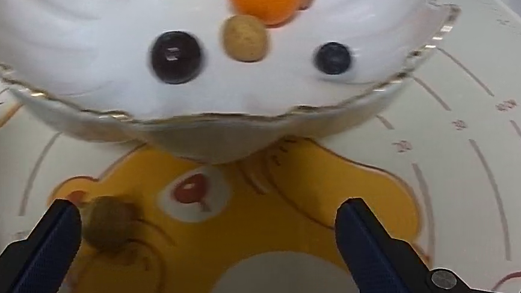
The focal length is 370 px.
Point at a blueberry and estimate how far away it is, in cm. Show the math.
Location: (334, 57)
Endpoints: (313, 58), (352, 58)
Span in pixels = 352 − 313 = 39 px
Real span ≈ 2.2 cm
Distance = focal length × real span / span in pixels = 370 × 2.2 / 39 = 20.9 cm
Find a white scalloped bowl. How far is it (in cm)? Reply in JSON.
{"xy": [70, 43], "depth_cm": 22.5}
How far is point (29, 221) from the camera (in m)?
0.154
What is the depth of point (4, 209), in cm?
15.7
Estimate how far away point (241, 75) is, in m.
0.207
